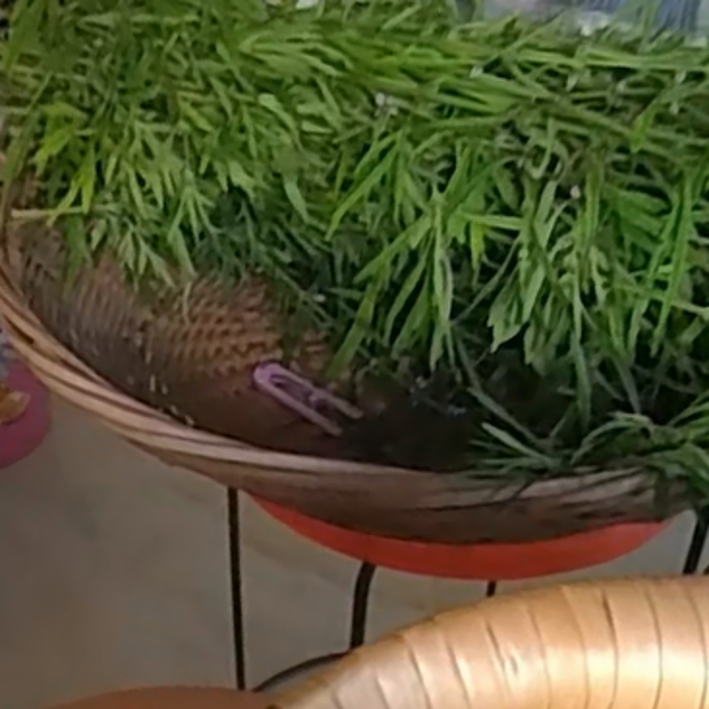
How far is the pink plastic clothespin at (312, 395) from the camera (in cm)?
62.2
